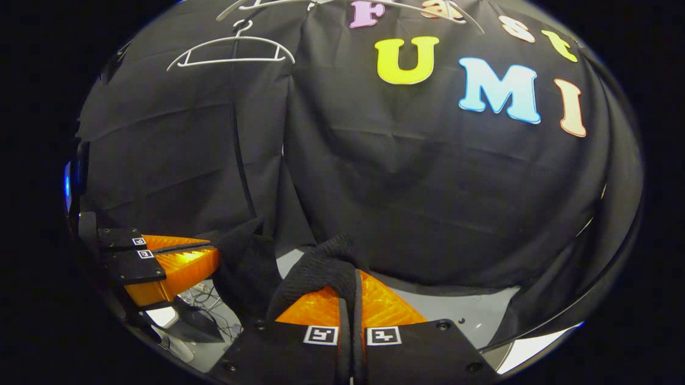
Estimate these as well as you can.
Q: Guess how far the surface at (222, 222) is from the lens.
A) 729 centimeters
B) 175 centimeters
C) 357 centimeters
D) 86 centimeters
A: D
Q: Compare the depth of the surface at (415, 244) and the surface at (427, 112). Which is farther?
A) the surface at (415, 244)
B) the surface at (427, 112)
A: A
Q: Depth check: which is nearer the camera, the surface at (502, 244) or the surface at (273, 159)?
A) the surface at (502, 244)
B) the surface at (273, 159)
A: A
